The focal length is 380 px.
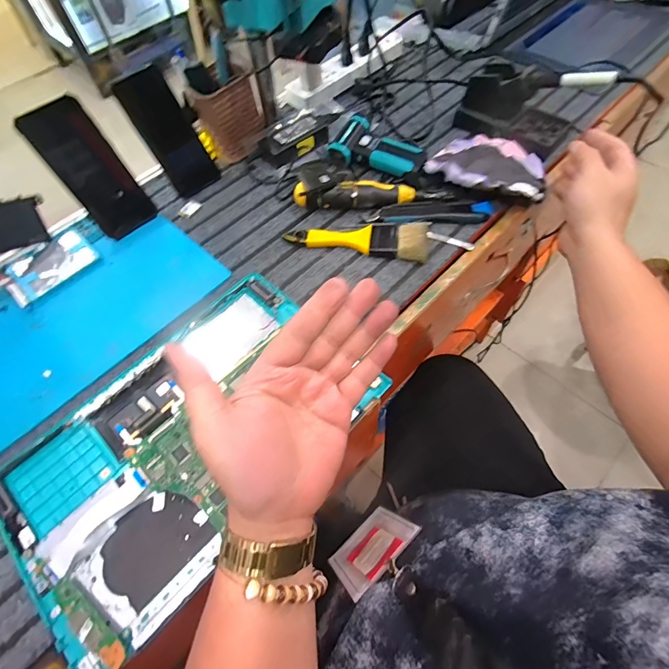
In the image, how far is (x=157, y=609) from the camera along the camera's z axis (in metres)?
0.32

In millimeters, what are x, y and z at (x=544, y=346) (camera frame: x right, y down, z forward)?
(737, 42, 1325)

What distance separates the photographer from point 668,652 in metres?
0.18

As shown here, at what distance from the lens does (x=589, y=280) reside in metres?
0.41

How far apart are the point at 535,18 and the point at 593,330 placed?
31.61 inches

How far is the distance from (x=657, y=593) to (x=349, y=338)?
9.02 inches

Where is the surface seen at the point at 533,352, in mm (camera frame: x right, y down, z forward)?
(714, 64, 1355)

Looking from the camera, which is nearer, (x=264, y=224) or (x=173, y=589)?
(x=173, y=589)

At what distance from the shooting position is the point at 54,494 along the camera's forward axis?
373mm

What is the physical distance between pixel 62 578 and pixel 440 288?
1.577 feet

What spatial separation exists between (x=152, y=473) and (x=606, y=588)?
36.3cm

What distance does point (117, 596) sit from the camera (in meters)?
0.33

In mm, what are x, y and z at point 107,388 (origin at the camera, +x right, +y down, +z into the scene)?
(-257, 61, 427)

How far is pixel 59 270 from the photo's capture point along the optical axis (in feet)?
1.65

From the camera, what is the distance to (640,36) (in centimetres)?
82.0

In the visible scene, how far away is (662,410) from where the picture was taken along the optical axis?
363mm

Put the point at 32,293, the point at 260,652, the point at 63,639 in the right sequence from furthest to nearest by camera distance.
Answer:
the point at 32,293 → the point at 63,639 → the point at 260,652

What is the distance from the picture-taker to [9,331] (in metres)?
0.47

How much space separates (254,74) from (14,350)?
0.50m

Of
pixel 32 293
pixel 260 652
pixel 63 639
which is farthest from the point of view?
pixel 32 293

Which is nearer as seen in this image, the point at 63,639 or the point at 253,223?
the point at 63,639

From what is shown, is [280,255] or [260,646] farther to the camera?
[280,255]

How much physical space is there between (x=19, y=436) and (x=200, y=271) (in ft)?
0.88
